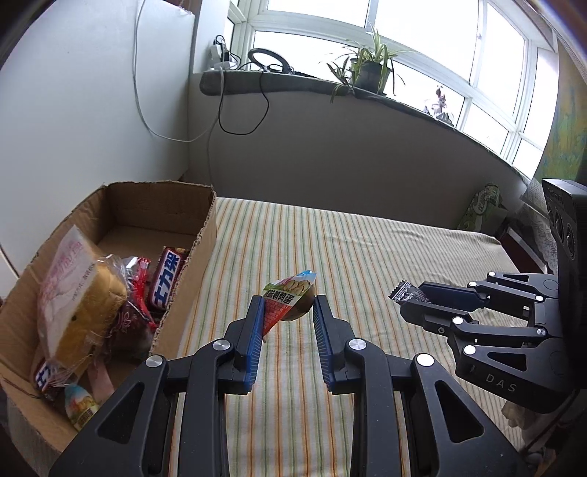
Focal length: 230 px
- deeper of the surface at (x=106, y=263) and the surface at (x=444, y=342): The surface at (x=444, y=342).
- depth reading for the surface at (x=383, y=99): 524 millimeters.
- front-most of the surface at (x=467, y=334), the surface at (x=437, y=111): The surface at (x=467, y=334).
